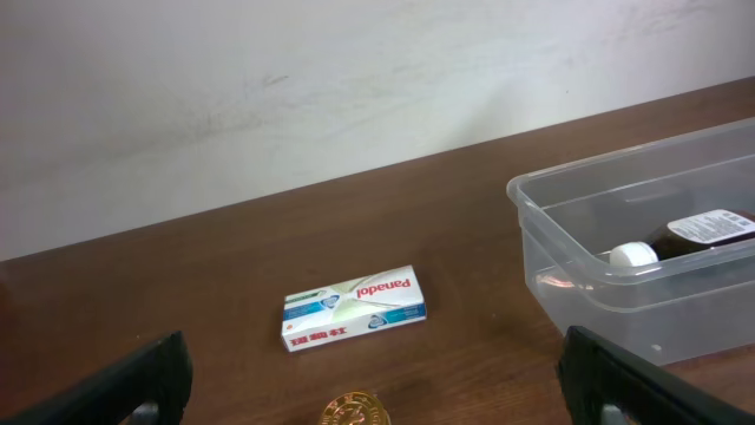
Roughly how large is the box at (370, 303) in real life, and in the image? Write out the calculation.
Real size ≈ 12.2 cm
Edge pixels: (282, 326), (420, 291)
Apparent size = √((420 − 282)² + (326 − 291)²) = 142 px
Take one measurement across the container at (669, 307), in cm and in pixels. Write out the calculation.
Real size ≈ 15.8 cm
Edge pixels: (628, 149), (678, 359)
Apparent size = √((678 − 628)² + (359 − 149)²) = 216 px
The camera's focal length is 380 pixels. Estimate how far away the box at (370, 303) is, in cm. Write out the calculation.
Depth = focal length × real size / apparent size = 380 × 12.2 / 142 = 32.6 cm
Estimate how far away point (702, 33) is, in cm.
61.0
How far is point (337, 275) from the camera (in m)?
0.413
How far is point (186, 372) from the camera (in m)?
0.095
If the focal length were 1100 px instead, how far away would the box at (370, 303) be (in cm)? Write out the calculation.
Depth = focal length × real size / apparent size = 1100 × 12.2 / 142 = 94.5 cm
